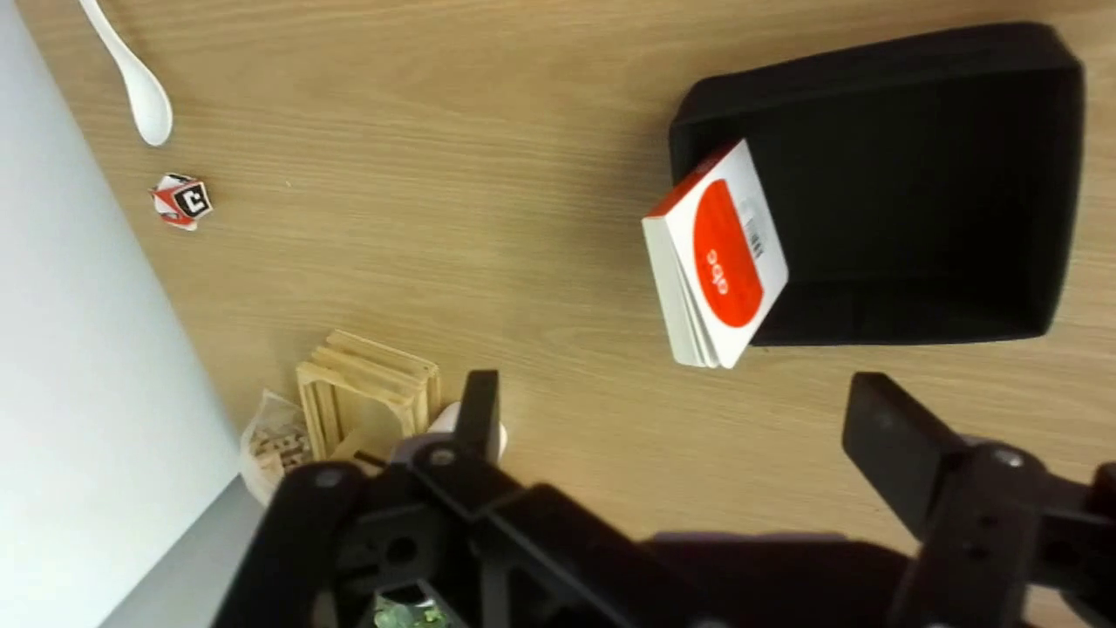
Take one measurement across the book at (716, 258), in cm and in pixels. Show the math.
True size: about 10.3 cm
Edge pixels: (695, 168), (740, 355)
Apparent size = sqrt((740 - 695)^2 + (355 - 168)^2) = 192 px
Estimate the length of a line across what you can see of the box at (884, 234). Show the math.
True size: about 14.9 cm
Edge pixels: (871, 46), (893, 343)
Apparent size = sqrt((893 - 871)^2 + (343 - 46)^2) = 298 px
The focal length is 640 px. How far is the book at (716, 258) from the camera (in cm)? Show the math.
Distance from the camera = focal length * true size / apparent size = 640 * 10.3 / 192 = 34.3 cm
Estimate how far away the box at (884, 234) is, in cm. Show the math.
Distance from the camera = focal length * true size / apparent size = 640 * 14.9 / 298 = 32.0 cm
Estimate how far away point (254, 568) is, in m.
0.09
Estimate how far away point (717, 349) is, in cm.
33.0
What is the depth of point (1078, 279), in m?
0.35
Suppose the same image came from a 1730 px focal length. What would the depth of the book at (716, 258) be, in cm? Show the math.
Distance from the camera = focal length * true size / apparent size = 1730 * 10.3 / 192 = 92.8 cm
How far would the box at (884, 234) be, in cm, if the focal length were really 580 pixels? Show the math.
Distance from the camera = focal length * true size / apparent size = 580 * 14.9 / 298 = 29.0 cm
